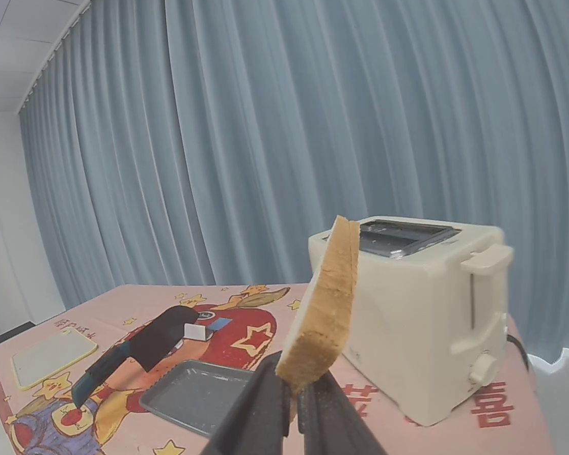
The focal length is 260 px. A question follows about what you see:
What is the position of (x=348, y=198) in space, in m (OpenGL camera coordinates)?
(0.245, 0.110, -0.992)

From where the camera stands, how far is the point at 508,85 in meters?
0.638

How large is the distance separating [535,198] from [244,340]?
1023 millimetres

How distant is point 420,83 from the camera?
79.6 centimetres

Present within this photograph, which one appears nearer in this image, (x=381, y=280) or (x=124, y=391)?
(x=381, y=280)

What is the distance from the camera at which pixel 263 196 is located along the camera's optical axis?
118.8 centimetres

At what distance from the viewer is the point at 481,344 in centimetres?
18.3

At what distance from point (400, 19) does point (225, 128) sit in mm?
859

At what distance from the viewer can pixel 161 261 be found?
1.610 m

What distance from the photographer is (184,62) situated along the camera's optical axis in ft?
3.823

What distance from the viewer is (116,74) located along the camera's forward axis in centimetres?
144.2

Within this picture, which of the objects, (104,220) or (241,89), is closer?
(241,89)

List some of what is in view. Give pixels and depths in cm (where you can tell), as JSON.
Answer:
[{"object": "toaster", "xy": [420, 320], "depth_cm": 17.9}, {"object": "bread", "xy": [322, 310]}]

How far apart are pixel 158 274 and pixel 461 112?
185.8cm

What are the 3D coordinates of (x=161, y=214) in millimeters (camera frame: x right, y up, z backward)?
(-733, 78, -1495)

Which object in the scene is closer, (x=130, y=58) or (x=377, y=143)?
(x=377, y=143)

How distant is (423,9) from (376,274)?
40.60 inches

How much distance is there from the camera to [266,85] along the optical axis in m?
1.036
